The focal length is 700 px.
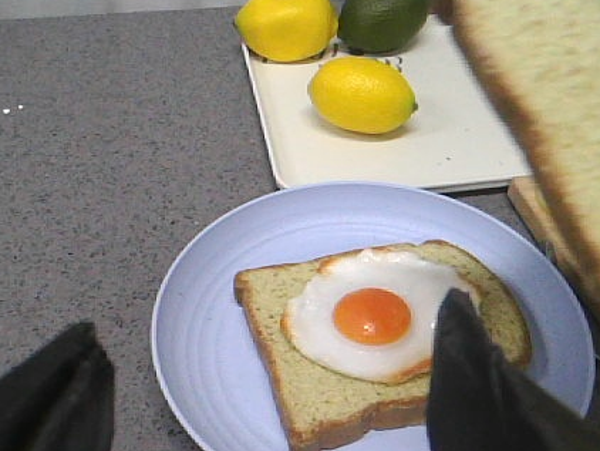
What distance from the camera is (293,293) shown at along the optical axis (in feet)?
1.27

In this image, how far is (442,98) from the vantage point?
58.7 cm

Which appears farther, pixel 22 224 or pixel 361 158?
pixel 361 158

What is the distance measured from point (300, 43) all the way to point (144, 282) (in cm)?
28.7

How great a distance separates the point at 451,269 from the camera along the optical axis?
39.5 cm

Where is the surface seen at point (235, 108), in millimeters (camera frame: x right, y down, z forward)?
(-54, -98, 581)

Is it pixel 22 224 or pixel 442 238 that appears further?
pixel 22 224

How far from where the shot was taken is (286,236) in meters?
0.44

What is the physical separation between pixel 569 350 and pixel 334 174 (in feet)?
0.69

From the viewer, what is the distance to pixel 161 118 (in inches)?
22.34

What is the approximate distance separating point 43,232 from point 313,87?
223 millimetres

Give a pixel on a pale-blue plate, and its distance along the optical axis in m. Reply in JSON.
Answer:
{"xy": [215, 323], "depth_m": 0.392}

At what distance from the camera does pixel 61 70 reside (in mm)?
629

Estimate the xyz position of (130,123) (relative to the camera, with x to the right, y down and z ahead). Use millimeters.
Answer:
(-138, -83, 564)

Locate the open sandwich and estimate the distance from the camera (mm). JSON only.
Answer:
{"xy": [377, 339], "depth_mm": 351}

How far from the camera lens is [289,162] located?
1.695 ft

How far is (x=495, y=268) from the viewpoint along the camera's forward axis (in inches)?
16.26

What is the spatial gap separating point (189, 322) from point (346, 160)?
195 millimetres

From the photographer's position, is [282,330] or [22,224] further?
[22,224]
